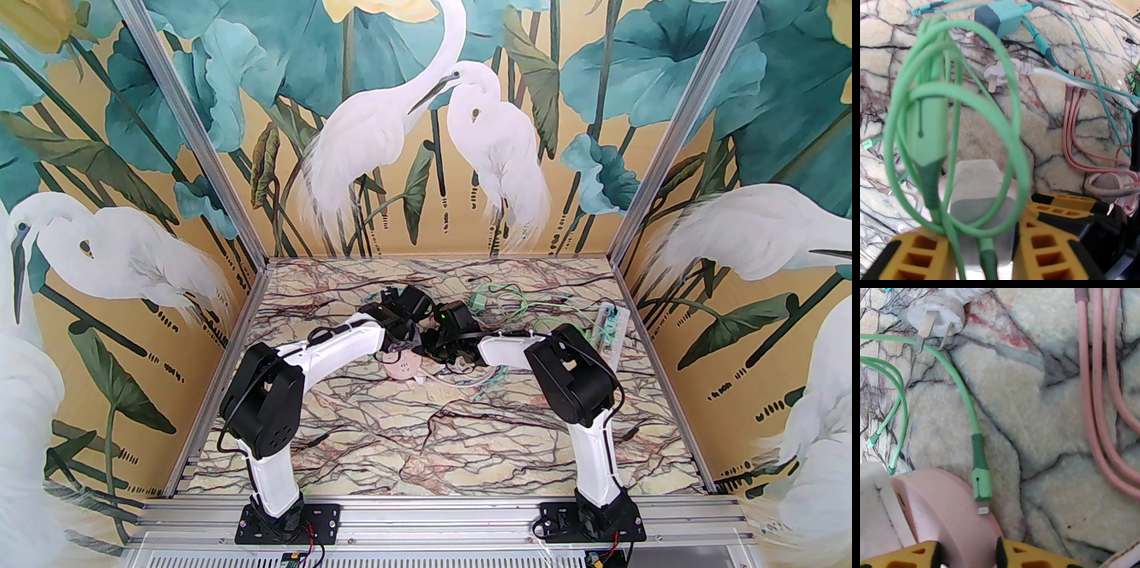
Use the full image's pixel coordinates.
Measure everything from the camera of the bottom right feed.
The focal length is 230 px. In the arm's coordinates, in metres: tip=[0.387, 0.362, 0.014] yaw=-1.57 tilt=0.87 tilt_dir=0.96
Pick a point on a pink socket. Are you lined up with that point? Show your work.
Pink socket: at (951, 500)
Spot straight below the gripper: (976, 531)
Offset right in the image ≈ -0.014 m
Offset up in the image ≈ 0.012 m
Image right, in the arm's axes = (cos(yaw), sin(yaw)) = (cos(-1.57), sin(-1.57)) = (0.001, -1.000)
Image up, in the arm's axes = (-sin(yaw), cos(yaw)) = (1.000, 0.001)
Move = offset right × image right + offset up × image up = -0.014 × (0.001, -1.000) + 0.012 × (1.000, 0.001) = (0.012, 0.014) m
Goal = tip + move = (0.387, 0.362) + (0.012, 0.014) = (0.399, 0.376) m
Distance to move = √(0.012² + 0.014²) = 0.018 m
Lined up (within 0.02 m)? 0.018 < 0.02, so yes
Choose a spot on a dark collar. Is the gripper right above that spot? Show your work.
Dark collar: at (979, 452)
Spot straight below the gripper: (976, 531)
Offset right in the image ≈ -0.011 m
Offset up in the image ≈ 0.033 m
Image right, in the arm's axes = (cos(yaw), sin(yaw)) = (cos(-1.57), sin(-1.57)) = (0.001, -1.000)
Image up, in the arm's axes = (-sin(yaw), cos(yaw)) = (1.000, 0.001)
Move = offset right × image right + offset up × image up = -0.011 × (0.001, -1.000) + 0.033 × (1.000, 0.001) = (0.033, 0.011) m
Goal = tip + move = (0.387, 0.362) + (0.033, 0.011) = (0.420, 0.373) m
Distance to move = √(0.033² + 0.011²) = 0.035 m
Lined up (within 0.02 m)? 0.035 ≥ 0.02, so no
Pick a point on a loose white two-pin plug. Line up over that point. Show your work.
Loose white two-pin plug: at (936, 318)
Spot straight below the gripper: (976, 531)
Offset right in the image ≈ -0.029 m
Offset up in the image ≈ 0.100 m
Image right, in the arm's axes = (cos(yaw), sin(yaw)) = (cos(-1.57), sin(-1.57)) = (0.001, -1.000)
Image up, in the arm's axes = (-sin(yaw), cos(yaw)) = (1.000, 0.001)
Move = offset right × image right + offset up × image up = -0.029 × (0.001, -1.000) + 0.100 × (1.000, 0.001) = (0.100, 0.029) m
Goal = tip + move = (0.387, 0.362) + (0.100, 0.029) = (0.487, 0.391) m
Distance to move = √(0.100² + 0.029²) = 0.104 m
Lined up already (within 0.02 m)? 0.104 ≥ 0.02, so no
